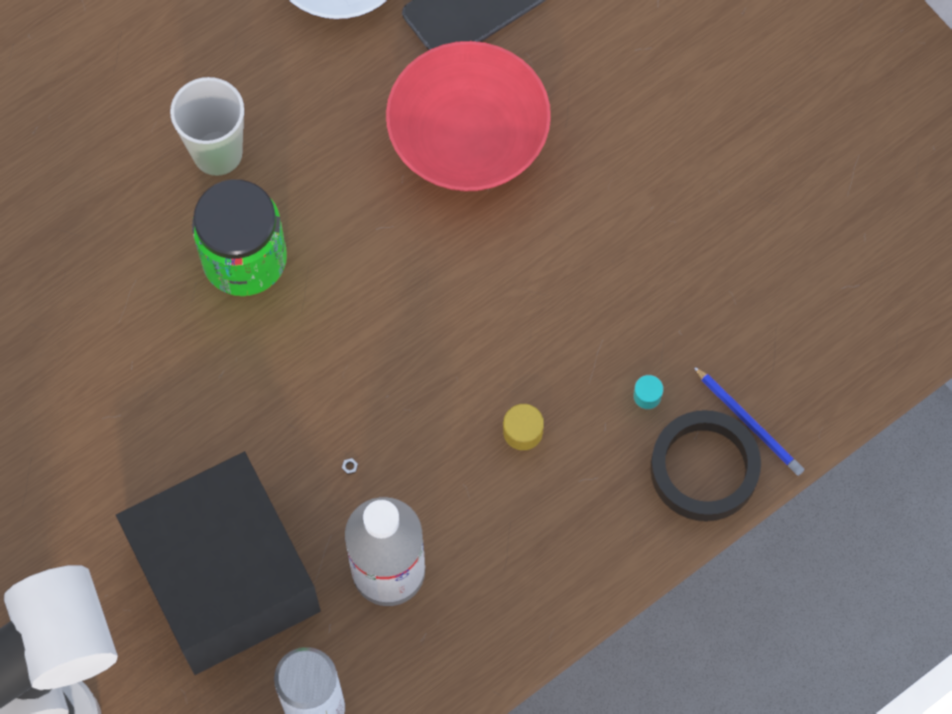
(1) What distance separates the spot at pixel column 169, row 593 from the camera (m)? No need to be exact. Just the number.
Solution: 2.1
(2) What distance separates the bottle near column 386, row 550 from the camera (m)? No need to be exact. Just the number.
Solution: 2.0
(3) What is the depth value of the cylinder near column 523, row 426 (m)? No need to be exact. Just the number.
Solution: 2.2
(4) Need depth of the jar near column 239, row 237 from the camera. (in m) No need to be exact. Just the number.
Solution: 2.2
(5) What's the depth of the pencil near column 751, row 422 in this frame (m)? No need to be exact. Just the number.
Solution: 2.2
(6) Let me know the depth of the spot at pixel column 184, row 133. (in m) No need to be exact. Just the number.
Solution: 2.3
